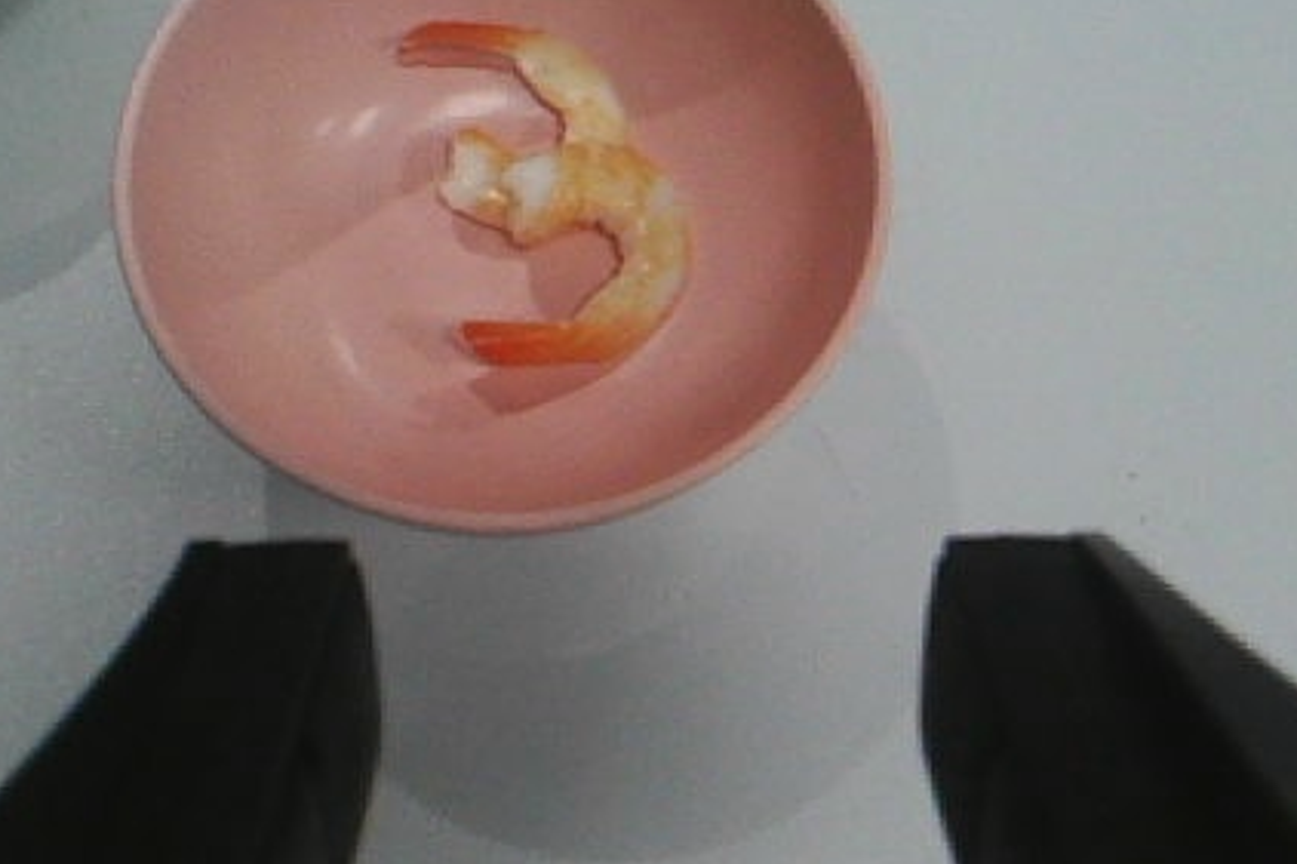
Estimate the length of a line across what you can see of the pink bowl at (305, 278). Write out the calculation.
True span ≈ 13.5 cm
Opposite edges: (115, 190), (886, 190)
Apparent span = 886 − 115 = 771 px
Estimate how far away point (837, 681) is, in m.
0.29
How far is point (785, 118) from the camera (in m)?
0.30
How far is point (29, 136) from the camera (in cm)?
33.4
